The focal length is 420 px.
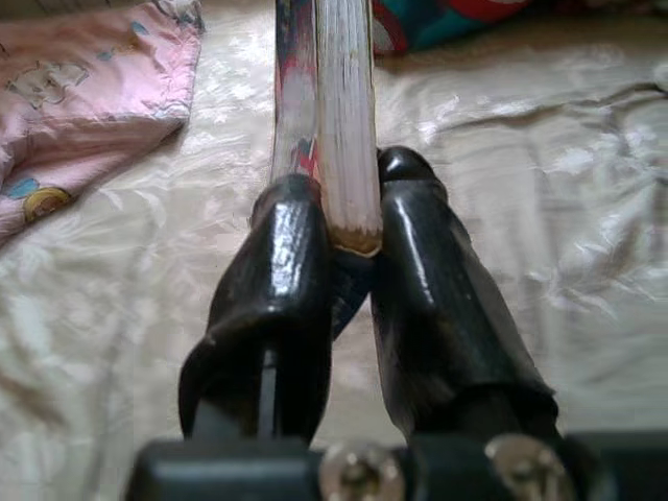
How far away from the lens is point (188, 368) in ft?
0.244

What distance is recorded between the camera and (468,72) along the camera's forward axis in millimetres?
782

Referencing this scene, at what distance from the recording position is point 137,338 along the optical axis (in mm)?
462

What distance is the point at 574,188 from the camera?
56.2cm

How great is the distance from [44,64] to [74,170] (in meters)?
0.469

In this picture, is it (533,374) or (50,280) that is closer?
(533,374)

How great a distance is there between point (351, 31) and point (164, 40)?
1.047 m

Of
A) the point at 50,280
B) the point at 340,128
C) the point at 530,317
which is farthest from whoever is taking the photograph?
the point at 50,280

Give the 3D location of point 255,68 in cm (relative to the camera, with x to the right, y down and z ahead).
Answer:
(-15.7, -38.0, 88.0)

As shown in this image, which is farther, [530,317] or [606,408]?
[530,317]

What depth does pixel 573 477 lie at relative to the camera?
0.054 metres

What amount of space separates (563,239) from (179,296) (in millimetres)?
466

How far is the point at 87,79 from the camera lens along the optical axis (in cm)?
86.1

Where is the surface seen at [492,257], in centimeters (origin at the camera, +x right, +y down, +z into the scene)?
(19.3, 1.2, 49.1)

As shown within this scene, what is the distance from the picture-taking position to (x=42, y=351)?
45.4 cm

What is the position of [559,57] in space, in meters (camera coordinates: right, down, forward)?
(0.441, -0.362, 0.784)

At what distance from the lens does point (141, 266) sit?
0.532 metres

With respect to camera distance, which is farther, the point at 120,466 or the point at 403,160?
the point at 120,466

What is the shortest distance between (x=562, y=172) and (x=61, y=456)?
68.1cm

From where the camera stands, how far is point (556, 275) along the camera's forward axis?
18.20 inches

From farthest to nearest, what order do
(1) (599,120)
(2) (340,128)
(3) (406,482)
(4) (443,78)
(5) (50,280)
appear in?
(4) (443,78) → (1) (599,120) → (5) (50,280) → (2) (340,128) → (3) (406,482)

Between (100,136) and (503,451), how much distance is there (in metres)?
0.751

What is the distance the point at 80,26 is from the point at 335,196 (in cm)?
127.6
